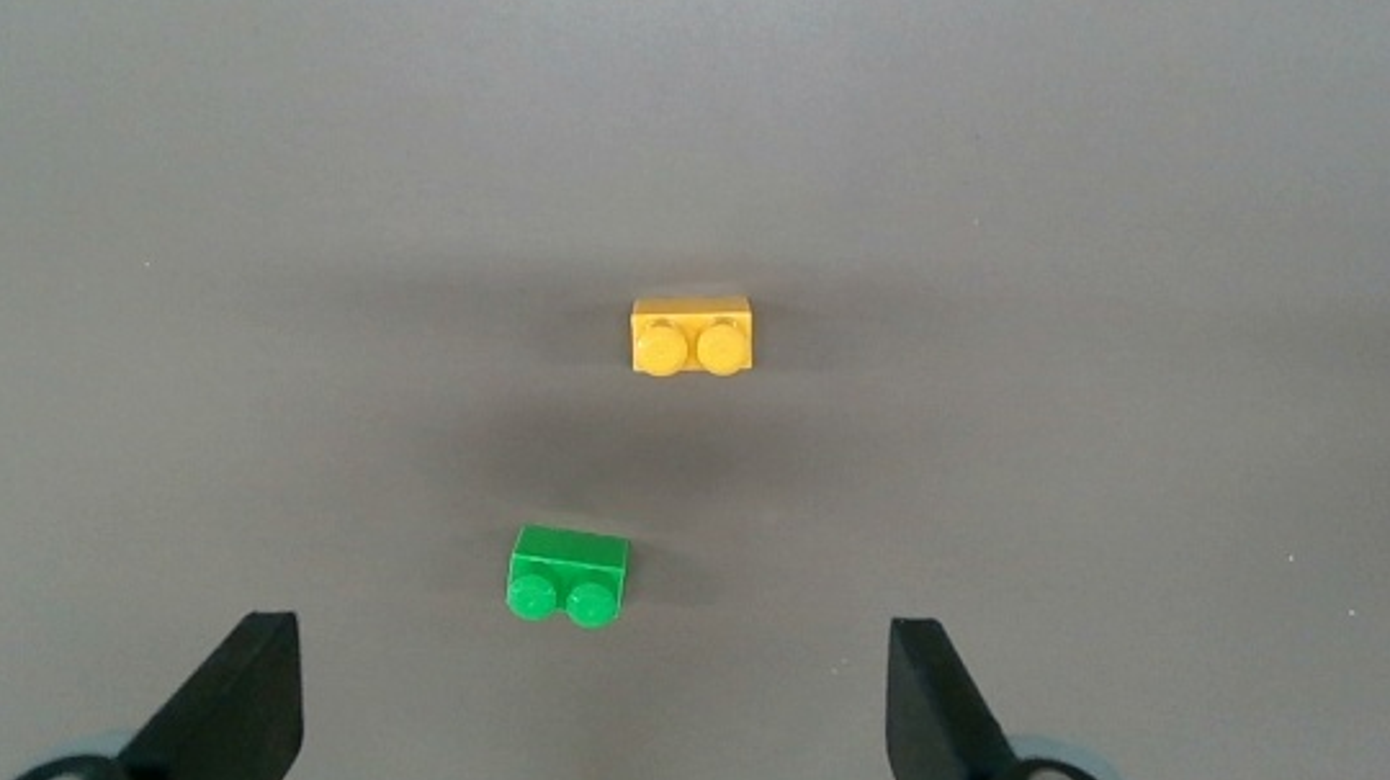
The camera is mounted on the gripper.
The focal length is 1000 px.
The longest measurement of the yellow block is around 61 mm.
The physical width of the yellow block comes out to 37 mm.
